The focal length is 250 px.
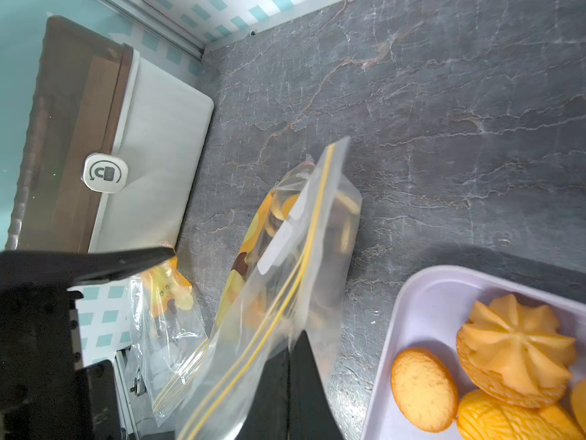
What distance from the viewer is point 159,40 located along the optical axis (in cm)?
51.5

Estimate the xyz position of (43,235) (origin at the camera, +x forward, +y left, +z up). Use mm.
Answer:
(322, 337, -20)

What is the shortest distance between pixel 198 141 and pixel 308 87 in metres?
0.23

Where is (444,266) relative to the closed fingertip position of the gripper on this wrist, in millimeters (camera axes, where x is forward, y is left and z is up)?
(62, -97, 21)

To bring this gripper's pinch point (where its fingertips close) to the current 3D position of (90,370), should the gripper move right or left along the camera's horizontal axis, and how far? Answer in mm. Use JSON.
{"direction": "left", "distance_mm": 128}

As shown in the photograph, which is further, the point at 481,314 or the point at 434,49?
the point at 434,49

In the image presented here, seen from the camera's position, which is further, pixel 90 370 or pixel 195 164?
pixel 195 164

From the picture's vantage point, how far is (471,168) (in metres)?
0.17

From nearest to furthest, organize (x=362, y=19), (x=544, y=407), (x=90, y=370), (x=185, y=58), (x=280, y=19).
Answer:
(x=544, y=407), (x=90, y=370), (x=362, y=19), (x=280, y=19), (x=185, y=58)

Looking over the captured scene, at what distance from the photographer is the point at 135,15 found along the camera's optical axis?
0.46m

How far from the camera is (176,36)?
51.3 centimetres

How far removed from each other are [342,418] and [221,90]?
0.46 metres

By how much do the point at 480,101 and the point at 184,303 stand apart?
0.44 m

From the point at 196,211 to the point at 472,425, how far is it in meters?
0.42

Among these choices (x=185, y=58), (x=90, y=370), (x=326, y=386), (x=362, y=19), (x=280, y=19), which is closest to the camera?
(x=90, y=370)

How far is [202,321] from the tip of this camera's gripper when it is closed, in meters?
0.32

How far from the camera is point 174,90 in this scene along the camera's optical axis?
14.68 inches

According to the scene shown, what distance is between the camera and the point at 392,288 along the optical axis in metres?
0.19

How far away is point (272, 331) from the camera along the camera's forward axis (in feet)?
0.30

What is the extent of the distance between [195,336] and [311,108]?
344 mm

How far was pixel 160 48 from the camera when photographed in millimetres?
520

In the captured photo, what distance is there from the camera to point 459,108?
176 millimetres

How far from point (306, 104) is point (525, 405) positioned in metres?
0.28

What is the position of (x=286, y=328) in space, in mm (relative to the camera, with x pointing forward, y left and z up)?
(91, 3, -37)

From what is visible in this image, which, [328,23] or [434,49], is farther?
[328,23]

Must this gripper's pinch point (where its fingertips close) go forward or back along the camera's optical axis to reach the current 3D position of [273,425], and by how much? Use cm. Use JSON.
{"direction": "back", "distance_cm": 3.7}

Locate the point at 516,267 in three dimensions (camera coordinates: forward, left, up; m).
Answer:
(0.147, -0.129, -0.025)
